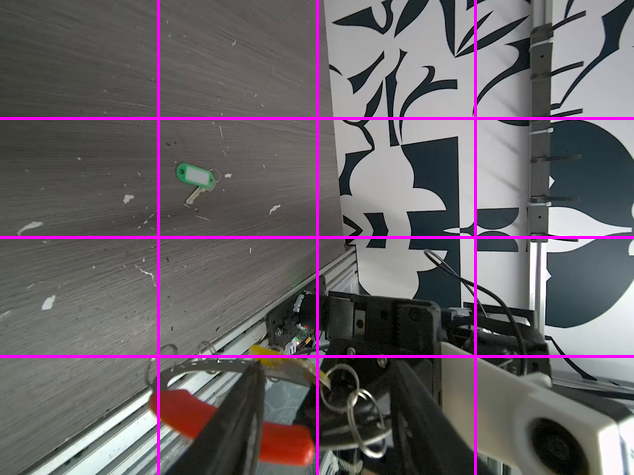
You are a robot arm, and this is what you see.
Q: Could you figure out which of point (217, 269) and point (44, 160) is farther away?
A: point (217, 269)
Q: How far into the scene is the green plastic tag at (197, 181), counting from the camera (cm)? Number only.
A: 34.3
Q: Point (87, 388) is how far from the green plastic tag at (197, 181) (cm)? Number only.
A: 22.4
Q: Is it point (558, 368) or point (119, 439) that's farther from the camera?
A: point (558, 368)
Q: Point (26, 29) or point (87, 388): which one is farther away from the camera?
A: point (87, 388)
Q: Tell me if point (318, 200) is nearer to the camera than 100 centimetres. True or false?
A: True.
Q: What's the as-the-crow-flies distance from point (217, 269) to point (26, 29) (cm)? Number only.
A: 27.3
